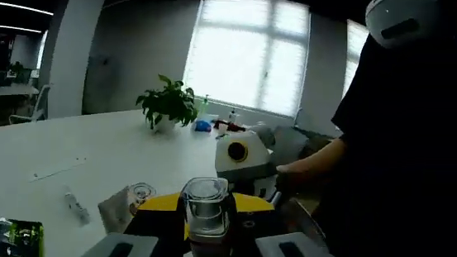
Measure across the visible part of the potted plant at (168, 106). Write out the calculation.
True span ≈ 32.5 cm
Edge pixels: (151, 90), (187, 124)
Span in the image = √((187 - 151)² + (124 - 90)²) = 50 px
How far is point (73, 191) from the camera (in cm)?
35.7
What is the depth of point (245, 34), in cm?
236.1
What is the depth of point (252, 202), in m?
0.087
